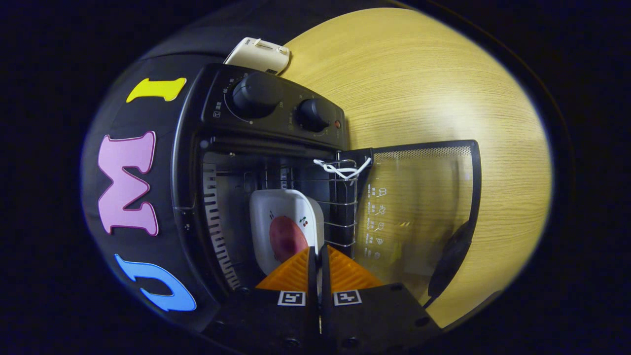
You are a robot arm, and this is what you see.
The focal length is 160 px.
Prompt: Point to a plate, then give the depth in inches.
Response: (276, 211), 8 in

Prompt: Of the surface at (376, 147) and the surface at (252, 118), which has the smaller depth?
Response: The surface at (252, 118)

